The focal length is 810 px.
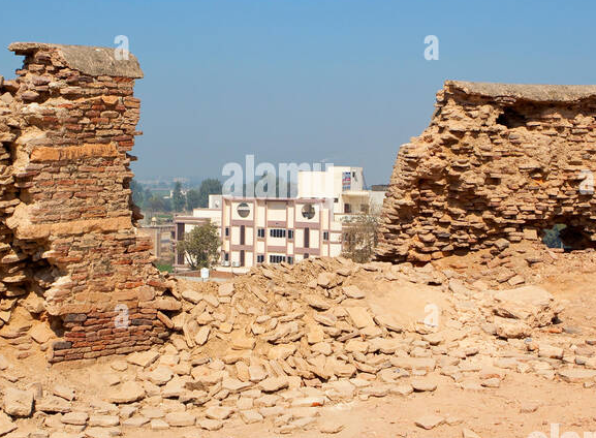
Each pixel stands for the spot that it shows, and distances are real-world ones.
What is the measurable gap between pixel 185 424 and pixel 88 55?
12.9 ft

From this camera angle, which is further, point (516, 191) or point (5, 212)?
point (516, 191)

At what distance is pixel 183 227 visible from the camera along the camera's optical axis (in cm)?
5793

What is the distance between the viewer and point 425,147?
12.6 metres

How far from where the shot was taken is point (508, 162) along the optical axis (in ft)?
41.0

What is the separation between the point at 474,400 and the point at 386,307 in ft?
7.04

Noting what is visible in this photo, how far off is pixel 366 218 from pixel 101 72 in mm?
34260

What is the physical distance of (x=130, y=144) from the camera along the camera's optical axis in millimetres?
8837

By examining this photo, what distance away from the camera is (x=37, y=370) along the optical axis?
8.29 m

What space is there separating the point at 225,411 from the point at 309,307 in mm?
2098

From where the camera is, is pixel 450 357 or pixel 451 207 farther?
pixel 451 207

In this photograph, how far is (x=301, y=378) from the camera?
28.3 feet

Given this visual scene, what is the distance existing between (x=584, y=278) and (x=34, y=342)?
764cm

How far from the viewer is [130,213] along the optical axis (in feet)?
29.7

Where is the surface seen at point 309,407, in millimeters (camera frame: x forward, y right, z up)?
(8032, 109, -1874)

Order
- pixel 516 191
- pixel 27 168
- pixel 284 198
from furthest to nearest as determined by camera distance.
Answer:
pixel 284 198 → pixel 516 191 → pixel 27 168

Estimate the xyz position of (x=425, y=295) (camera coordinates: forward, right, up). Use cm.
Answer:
(1044, 162, -99)

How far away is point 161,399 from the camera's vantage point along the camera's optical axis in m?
8.14

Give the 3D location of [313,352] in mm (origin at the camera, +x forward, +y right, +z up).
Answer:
(8985, 167, -1486)

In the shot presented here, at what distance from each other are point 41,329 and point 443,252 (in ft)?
21.8

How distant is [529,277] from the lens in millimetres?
11968

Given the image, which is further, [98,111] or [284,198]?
[284,198]

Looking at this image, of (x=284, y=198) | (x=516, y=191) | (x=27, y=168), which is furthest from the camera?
(x=284, y=198)
